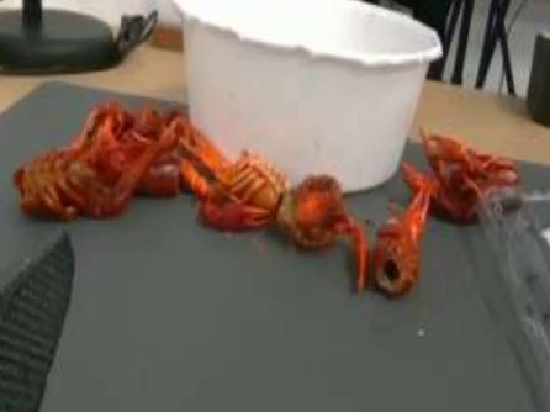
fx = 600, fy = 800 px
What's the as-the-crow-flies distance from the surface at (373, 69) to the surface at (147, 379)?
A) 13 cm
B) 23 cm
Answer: B
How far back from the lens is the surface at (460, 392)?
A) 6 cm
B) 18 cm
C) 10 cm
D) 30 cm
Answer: D
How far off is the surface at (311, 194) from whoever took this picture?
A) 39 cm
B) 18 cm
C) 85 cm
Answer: A
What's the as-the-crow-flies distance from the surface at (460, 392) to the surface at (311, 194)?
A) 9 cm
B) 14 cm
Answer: B
